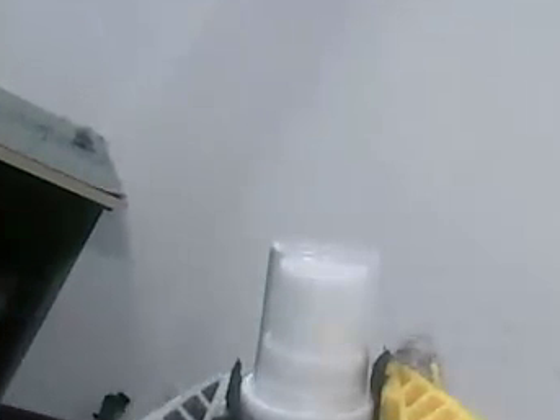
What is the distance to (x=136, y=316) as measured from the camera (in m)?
1.879

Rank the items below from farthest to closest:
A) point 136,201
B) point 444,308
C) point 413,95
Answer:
point 136,201
point 413,95
point 444,308

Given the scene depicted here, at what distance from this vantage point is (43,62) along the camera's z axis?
6.673 ft

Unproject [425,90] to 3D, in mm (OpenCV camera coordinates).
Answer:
(255, -209, 1305)

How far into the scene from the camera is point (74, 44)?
204.1cm

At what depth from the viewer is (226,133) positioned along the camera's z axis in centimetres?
187.2

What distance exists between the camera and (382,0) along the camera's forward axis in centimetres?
151.1

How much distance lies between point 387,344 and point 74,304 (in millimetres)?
1293

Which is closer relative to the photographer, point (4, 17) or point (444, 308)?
point (444, 308)

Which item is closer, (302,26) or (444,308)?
(444,308)

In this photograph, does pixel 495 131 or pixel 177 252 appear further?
pixel 177 252

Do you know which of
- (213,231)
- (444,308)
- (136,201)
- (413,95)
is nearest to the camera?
(444,308)

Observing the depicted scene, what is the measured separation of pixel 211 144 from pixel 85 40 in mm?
462

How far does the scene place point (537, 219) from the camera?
1.000 m

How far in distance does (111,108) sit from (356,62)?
33.53 inches

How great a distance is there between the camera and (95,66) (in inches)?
81.32

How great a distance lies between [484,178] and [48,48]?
134.5 centimetres

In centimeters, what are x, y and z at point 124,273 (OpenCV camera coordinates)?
(-41.6, 17.2, 202.0)

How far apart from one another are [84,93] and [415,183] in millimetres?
1161

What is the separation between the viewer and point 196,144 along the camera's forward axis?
1981 millimetres

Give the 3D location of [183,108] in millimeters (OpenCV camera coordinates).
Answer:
(-267, -281, 2115)

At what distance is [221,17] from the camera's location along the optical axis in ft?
6.947

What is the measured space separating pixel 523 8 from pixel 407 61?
0.832 ft
